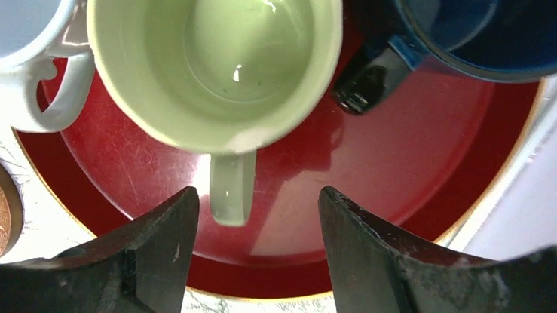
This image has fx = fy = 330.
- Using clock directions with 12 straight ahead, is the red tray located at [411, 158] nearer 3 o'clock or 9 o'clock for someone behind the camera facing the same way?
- 3 o'clock.
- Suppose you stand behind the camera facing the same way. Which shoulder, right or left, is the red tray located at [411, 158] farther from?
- Left.
